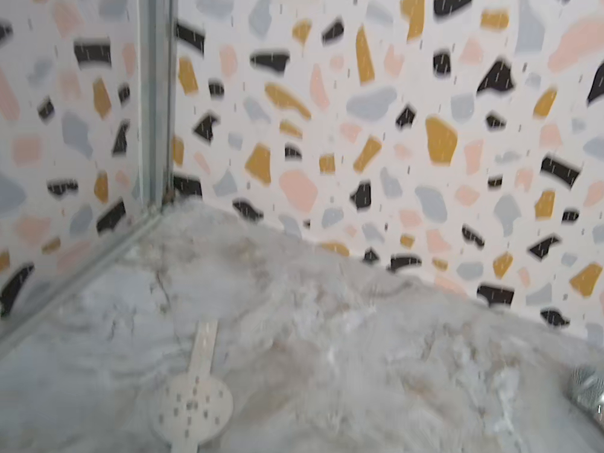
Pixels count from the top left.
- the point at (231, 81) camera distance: 53.9 cm
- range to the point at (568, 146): 47.1 cm
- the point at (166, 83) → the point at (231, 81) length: 7.7 cm
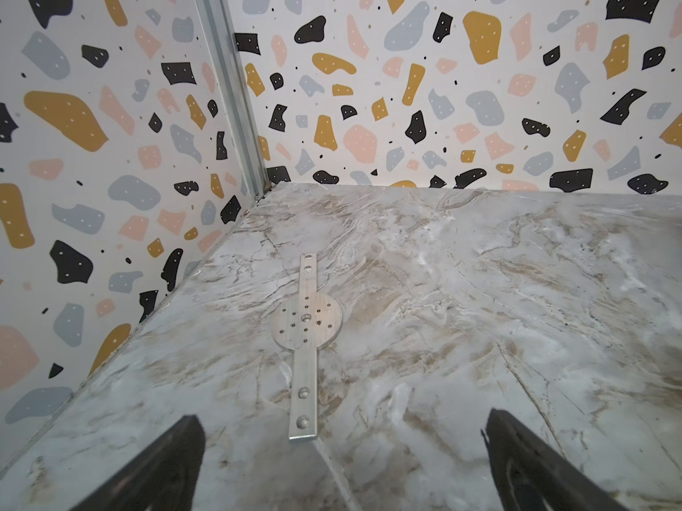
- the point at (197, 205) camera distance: 41.7 cm
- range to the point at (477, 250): 33.2 cm
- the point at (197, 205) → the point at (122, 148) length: 11.5 cm
